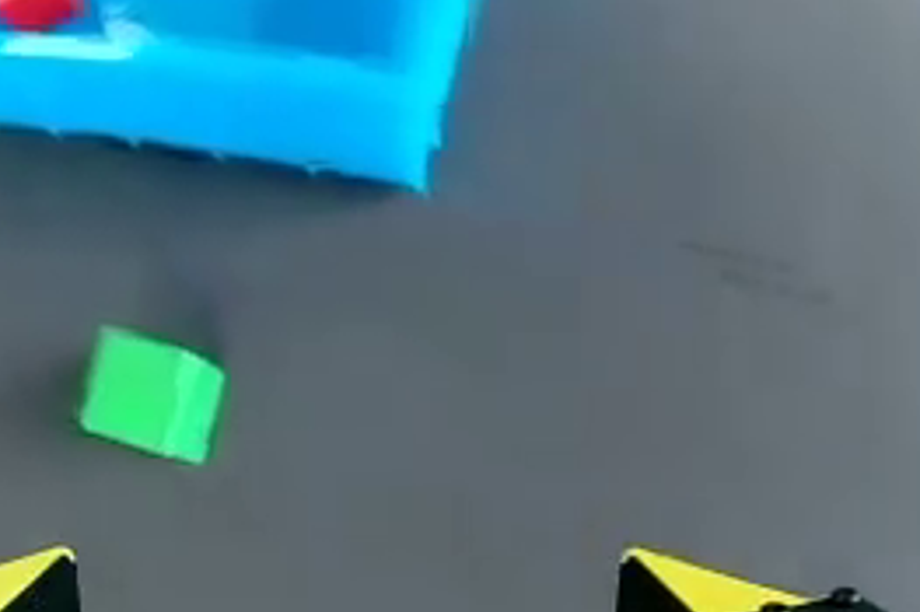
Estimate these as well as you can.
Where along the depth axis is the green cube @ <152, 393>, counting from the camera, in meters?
0.208m

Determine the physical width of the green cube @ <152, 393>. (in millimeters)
41mm

